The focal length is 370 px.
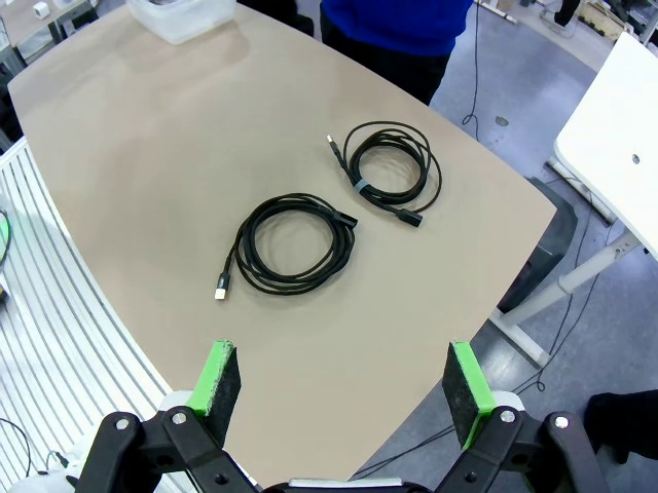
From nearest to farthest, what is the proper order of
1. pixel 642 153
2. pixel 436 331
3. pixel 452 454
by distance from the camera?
pixel 436 331
pixel 642 153
pixel 452 454

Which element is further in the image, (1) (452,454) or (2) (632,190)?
(1) (452,454)

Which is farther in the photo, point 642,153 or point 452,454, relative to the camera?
point 452,454

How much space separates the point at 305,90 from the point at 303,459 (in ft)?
1.890

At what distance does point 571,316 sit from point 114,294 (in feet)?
5.396

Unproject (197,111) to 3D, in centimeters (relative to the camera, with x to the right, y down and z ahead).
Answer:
(-23.2, -24.9, 58.8)

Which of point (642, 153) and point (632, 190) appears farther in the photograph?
point (642, 153)

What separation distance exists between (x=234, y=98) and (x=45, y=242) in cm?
50.8

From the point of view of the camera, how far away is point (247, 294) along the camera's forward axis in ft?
1.504

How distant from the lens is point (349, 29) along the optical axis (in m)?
0.745

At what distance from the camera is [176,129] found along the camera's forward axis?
569 mm

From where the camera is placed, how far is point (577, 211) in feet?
5.407

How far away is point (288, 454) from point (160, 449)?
0.331 meters

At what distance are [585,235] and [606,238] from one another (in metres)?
0.158

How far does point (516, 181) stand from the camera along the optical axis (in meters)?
0.559

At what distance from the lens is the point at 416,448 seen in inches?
45.83

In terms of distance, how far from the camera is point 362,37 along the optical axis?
0.747 meters

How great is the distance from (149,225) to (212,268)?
124mm

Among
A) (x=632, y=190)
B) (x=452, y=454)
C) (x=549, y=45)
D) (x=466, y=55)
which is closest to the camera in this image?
(x=632, y=190)

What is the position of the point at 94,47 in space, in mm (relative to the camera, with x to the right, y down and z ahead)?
(-595, -520, 693)

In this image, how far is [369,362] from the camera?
16.96 inches

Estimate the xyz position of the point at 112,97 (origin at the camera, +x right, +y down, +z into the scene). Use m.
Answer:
(-0.436, -0.315, 0.607)

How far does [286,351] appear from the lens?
43.1cm
